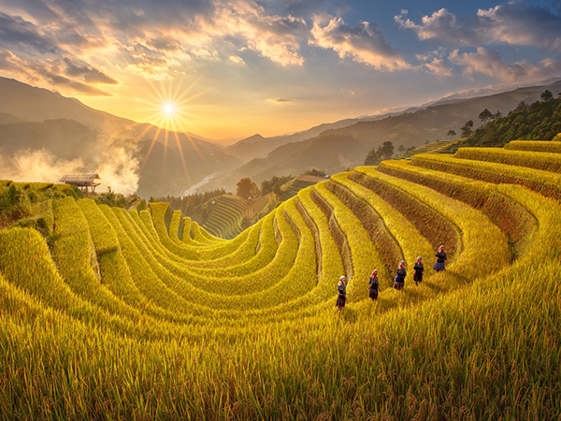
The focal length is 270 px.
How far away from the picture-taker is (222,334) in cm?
571

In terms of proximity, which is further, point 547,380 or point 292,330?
point 292,330

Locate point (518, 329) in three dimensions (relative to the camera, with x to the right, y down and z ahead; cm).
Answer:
(282, 144, 392)

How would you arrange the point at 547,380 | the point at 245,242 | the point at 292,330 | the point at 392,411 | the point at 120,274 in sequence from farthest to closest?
1. the point at 245,242
2. the point at 120,274
3. the point at 292,330
4. the point at 547,380
5. the point at 392,411

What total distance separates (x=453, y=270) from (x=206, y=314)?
794 cm

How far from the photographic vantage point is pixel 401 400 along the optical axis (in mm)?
2902

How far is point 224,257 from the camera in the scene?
20962 millimetres

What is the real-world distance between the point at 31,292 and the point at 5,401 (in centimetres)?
495

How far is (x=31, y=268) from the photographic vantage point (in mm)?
6095

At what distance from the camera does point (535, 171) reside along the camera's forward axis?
1527 cm

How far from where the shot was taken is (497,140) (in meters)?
58.1

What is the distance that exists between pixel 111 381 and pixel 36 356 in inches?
38.7

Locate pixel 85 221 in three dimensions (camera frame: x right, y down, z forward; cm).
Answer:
(-973, 54, 1163)

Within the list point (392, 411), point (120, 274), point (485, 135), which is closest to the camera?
point (392, 411)

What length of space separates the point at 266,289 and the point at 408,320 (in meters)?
9.75

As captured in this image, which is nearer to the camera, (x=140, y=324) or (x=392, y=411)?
(x=392, y=411)

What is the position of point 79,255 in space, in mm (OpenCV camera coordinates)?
(-7261, 1632, 8475)

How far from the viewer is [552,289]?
16.7ft

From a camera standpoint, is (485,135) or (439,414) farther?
(485,135)

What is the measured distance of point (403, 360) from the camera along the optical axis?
333cm

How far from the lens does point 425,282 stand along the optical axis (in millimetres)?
8552

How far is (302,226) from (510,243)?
12.1 meters

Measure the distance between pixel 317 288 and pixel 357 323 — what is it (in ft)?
24.4
